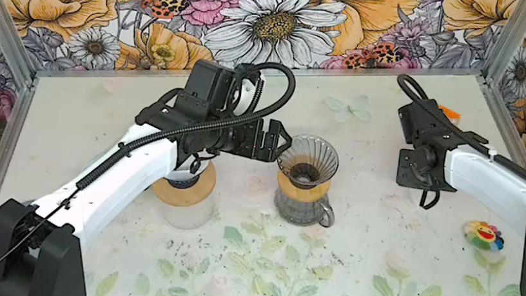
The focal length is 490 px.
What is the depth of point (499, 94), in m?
1.263
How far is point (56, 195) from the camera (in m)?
0.504
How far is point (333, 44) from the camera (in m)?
1.213
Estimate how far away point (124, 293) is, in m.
0.886
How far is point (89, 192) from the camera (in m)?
0.515
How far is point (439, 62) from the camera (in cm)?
127.4
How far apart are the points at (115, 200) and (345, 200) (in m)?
0.597
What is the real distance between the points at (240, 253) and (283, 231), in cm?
9.6
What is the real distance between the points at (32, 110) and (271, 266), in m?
0.674
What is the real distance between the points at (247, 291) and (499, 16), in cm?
86.1
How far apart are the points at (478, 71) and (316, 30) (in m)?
0.452
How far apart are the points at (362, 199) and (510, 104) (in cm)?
50.3
